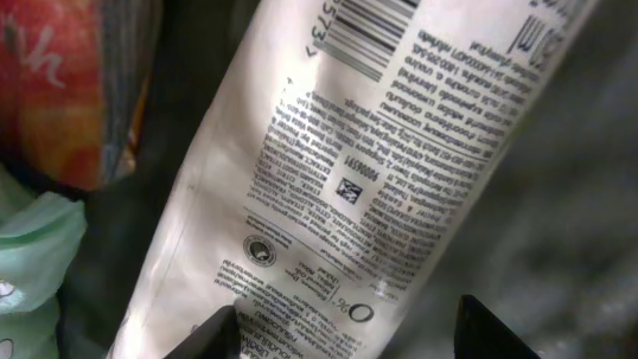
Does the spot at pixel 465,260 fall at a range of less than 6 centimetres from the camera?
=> Nope.
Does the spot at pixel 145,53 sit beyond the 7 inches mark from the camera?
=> Nope.
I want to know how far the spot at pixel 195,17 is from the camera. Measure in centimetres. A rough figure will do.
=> 10 centimetres.
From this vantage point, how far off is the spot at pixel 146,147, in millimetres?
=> 117 millimetres.
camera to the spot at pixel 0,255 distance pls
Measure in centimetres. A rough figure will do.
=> 7 centimetres.
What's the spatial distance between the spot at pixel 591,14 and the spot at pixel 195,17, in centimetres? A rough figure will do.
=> 10 centimetres.
